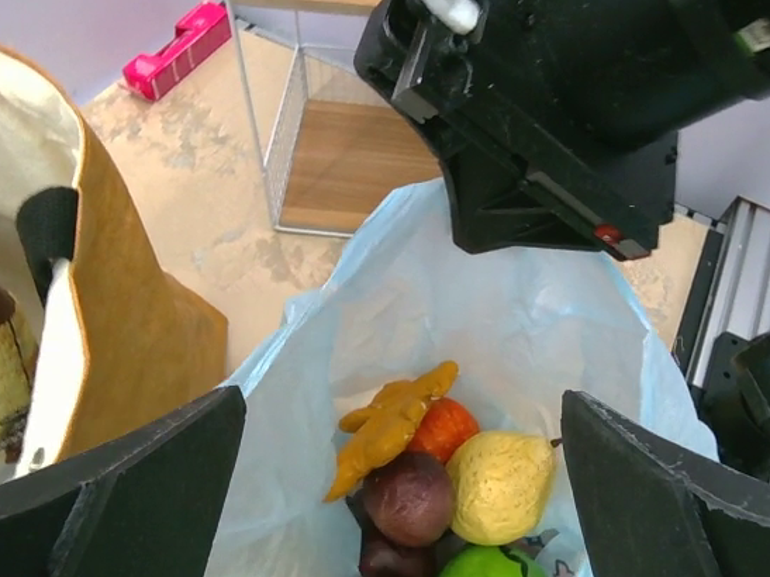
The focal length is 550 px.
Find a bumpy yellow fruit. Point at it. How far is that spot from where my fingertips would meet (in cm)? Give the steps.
Where the fingertips would meet: at (399, 402), depth ≈ 14.8 cm
Bumpy yellow fruit: at (503, 469), depth ≈ 34.5 cm
Ahead = object depth - fingertip depth = 34.5 - 14.8 = 19.7 cm
Right of the fingertips ≈ 5.4 cm
Down from the fingertips ≈ 7.5 cm
Distance = √(ahead² + right² + down²) = √(19.7² + 5.4² + 7.5²) = 21.8 cm
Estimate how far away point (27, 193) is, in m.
0.309
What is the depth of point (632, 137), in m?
0.134
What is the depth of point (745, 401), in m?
0.426
